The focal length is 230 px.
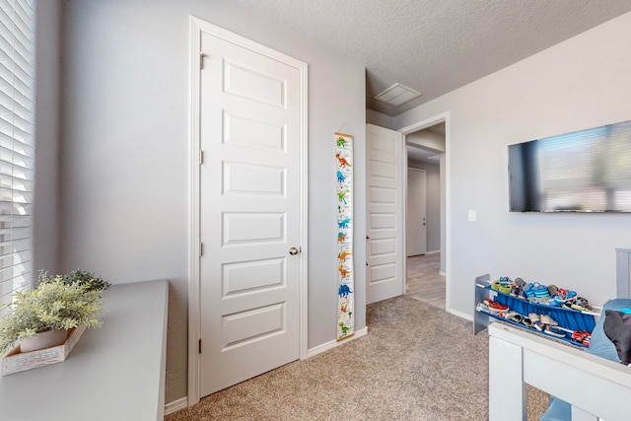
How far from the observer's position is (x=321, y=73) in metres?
2.06

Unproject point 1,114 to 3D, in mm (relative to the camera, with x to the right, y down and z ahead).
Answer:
(-1087, -331, 793)

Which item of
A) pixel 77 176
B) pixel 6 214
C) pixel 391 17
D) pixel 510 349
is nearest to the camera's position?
pixel 510 349

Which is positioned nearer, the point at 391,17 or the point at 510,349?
the point at 510,349

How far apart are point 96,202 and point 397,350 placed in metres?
2.43

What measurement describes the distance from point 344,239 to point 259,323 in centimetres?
102

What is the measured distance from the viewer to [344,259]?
2168mm

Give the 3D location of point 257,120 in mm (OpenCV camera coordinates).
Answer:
(-429, -667, 1703)

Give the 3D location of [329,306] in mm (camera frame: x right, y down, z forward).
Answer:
(129, 863, 2068)

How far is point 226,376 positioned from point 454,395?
1.52 metres

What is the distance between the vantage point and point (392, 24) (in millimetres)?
1828

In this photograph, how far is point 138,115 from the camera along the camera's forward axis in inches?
52.6

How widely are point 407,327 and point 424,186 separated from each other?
5085mm

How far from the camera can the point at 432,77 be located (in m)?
2.54

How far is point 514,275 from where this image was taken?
2.29m

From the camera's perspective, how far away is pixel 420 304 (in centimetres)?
307

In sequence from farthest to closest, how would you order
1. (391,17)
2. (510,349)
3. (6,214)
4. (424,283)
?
(424,283) > (391,17) > (6,214) > (510,349)

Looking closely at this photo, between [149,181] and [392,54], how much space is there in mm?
2324

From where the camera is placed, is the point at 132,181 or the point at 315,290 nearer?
the point at 132,181

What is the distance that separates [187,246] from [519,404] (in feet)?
5.30

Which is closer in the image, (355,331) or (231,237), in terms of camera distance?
(231,237)

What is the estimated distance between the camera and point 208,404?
1.45m

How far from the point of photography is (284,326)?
1.82 m
